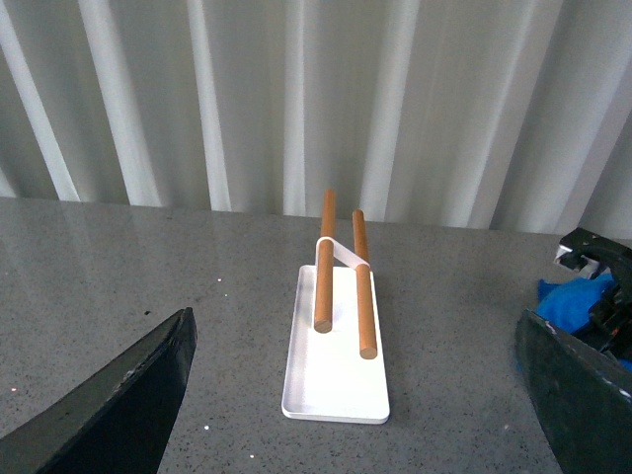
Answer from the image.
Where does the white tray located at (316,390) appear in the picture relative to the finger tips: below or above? Below.
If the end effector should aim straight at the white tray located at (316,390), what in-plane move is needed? 8 mm to the left, 270 mm down.
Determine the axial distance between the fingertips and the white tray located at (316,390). 202 mm.
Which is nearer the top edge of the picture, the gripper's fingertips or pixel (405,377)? The gripper's fingertips.
